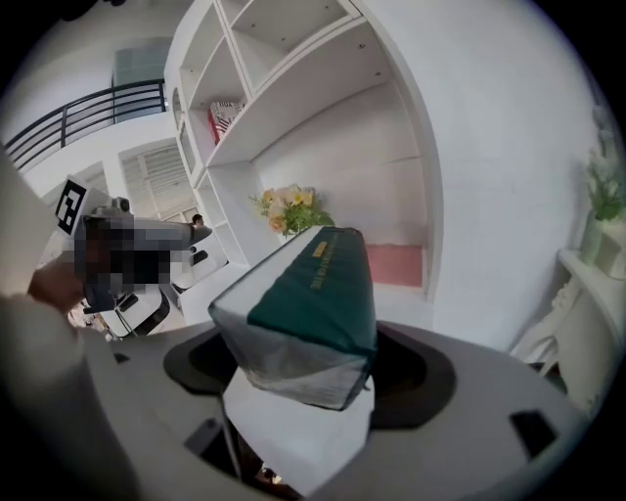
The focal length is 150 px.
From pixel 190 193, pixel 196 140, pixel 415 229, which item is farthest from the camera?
pixel 190 193

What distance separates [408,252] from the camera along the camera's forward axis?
0.390 m

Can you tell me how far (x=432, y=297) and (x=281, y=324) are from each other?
0.313 metres

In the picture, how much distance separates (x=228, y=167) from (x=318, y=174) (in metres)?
0.426

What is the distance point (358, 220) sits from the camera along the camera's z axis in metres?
0.518

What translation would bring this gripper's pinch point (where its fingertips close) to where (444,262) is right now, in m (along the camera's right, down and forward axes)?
(0.241, -0.031, 0.093)

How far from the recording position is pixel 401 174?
36.4 centimetres

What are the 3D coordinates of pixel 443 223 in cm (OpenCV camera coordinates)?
(20.5, -4.0, 17.6)

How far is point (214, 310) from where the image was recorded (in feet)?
0.256

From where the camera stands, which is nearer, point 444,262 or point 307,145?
point 444,262

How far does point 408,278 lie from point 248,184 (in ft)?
2.486

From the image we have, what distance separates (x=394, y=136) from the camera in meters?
0.322

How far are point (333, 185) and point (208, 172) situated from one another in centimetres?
53.0

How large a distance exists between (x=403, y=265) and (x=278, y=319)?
0.384 metres

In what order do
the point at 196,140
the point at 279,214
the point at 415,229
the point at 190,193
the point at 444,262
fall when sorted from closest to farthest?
the point at 444,262 → the point at 279,214 → the point at 415,229 → the point at 196,140 → the point at 190,193

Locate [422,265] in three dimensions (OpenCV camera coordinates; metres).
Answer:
(0.293, 0.041, 0.324)

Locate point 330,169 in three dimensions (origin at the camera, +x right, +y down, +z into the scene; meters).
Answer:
(0.080, -0.287, 0.490)

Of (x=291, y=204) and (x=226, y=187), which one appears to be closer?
(x=291, y=204)

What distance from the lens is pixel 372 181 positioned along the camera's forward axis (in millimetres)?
426

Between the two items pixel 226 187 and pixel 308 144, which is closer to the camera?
pixel 308 144

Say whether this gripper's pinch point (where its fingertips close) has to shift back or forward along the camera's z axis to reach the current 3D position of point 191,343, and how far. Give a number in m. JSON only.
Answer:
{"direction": "back", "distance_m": 0.035}

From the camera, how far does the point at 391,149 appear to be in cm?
34.6

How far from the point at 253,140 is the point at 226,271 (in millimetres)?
687

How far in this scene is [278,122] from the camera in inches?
15.69

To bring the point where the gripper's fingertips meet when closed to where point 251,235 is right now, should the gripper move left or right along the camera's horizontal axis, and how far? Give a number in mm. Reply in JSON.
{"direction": "left", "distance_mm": 270}

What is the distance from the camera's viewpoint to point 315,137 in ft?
1.495

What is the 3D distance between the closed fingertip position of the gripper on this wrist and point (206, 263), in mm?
1283
